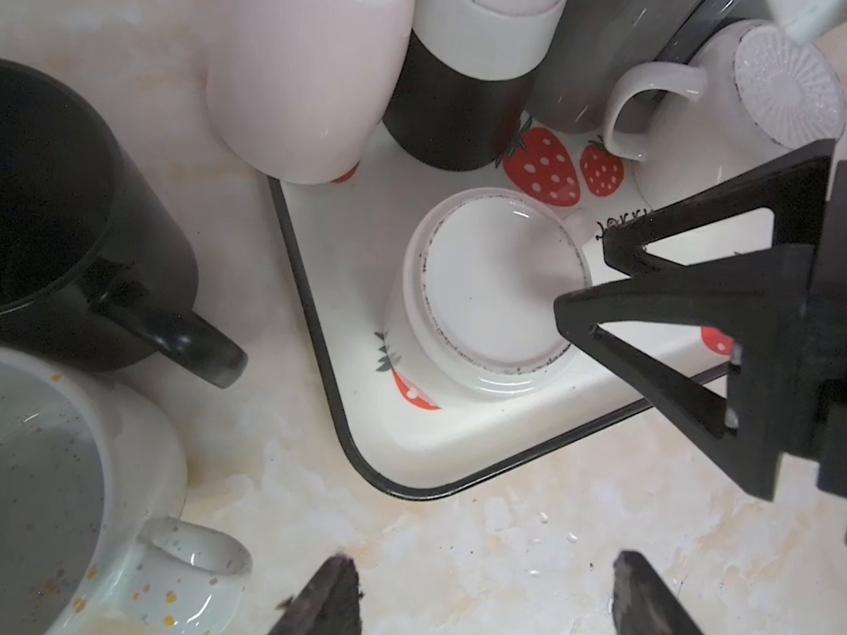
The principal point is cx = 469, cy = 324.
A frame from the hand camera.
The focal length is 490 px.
- How far and in which direction is the pink mug from the gripper's fingertips? Give it as x, y, z in cm using camera axes x right, y down, z forward.
= -6.3, -14.2, 8.7
